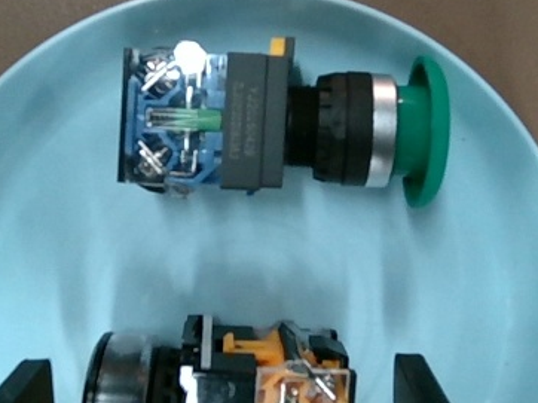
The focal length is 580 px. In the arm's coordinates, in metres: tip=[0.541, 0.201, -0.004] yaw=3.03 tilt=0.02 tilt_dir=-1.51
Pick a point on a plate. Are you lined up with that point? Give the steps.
Plate: pixel (28, 255)
Spot straight below the gripper: (227, 368)
Error right in the picture ≈ -0.056 m
Error up in the picture ≈ 0.033 m
Picture right, in the arm's axes = (cos(yaw), sin(yaw)) = (cos(3.03), sin(3.03)) = (-0.994, 0.111)
Picture up, in the arm's axes = (-sin(yaw), cos(yaw)) = (-0.111, -0.994)
Move = error right × picture right + error up × picture up = -0.056 × (-0.994, 0.111) + 0.033 × (-0.111, -0.994) = (0.052, -0.039) m
Goal = tip + move = (0.541, 0.201) + (0.052, -0.039) = (0.593, 0.162) m
Distance to move = √(0.052² + (-0.039)²) = 0.065 m
Lined up (within 0.02 m)? 0.065 ≥ 0.02, so no
